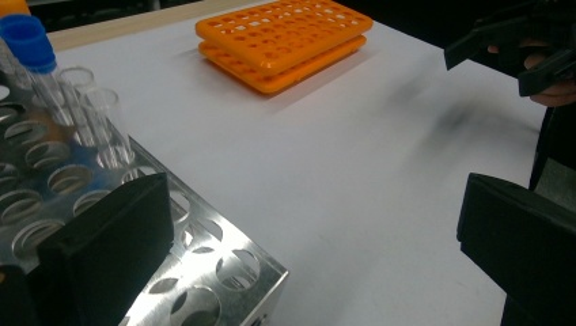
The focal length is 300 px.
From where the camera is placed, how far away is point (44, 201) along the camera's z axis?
5.28 inches

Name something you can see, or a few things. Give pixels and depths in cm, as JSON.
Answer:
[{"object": "blue-capped tube", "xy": [41, 75], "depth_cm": 14.2}]

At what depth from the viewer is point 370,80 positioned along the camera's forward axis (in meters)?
0.409

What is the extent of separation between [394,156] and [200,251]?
0.238 m

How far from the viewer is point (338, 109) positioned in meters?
0.351

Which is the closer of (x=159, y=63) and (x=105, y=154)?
(x=105, y=154)

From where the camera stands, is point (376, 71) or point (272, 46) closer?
point (272, 46)

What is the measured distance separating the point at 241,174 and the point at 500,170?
28.2 centimetres

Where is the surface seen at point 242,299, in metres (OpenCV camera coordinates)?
(-0.018, 0.056, 0.119)

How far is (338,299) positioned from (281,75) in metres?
0.238

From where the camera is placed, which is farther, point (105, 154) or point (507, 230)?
point (105, 154)

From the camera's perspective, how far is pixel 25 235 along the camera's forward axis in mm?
122

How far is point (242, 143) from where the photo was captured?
0.286 meters

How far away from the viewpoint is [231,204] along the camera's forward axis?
23.6cm

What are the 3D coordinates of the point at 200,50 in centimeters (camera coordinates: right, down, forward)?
(-10.7, -13.8, 36.3)

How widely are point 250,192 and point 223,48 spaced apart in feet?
0.589

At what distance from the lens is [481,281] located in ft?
0.734

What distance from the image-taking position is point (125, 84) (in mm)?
320
